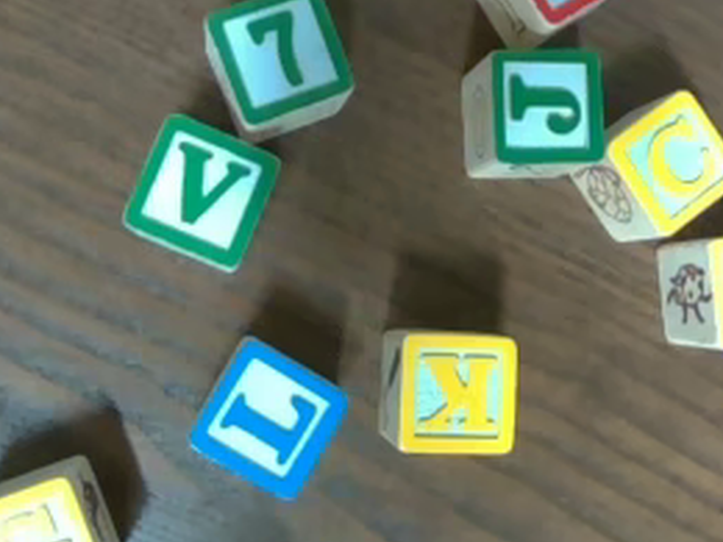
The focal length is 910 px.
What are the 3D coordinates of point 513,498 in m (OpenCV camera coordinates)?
(0.044, 0.066, 0.262)

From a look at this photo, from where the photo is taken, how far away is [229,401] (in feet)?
0.72

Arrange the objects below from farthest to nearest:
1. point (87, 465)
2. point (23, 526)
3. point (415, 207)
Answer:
point (415, 207)
point (87, 465)
point (23, 526)

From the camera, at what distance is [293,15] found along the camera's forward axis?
225mm

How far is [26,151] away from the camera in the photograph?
0.24 meters

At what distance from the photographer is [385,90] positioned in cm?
25.9

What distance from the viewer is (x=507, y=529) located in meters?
0.26

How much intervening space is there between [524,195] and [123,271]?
0.379ft

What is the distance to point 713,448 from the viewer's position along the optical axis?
0.27 meters

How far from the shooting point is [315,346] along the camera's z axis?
254mm

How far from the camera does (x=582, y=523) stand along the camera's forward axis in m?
0.27

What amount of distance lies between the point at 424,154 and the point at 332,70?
0.149 feet

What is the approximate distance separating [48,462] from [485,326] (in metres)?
0.13

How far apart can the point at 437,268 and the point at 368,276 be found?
0.02 metres

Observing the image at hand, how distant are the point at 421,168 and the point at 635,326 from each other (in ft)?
0.26

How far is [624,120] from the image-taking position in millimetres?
246

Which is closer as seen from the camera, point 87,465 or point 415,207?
point 87,465

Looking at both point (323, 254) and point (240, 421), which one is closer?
point (240, 421)

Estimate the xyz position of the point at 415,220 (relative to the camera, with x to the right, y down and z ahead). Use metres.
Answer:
(0.015, -0.014, 0.259)

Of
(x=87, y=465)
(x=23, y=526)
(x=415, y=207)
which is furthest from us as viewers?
(x=415, y=207)

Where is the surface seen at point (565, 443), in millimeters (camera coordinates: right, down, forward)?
(60, 51, 264)

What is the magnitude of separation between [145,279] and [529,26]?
0.12 meters
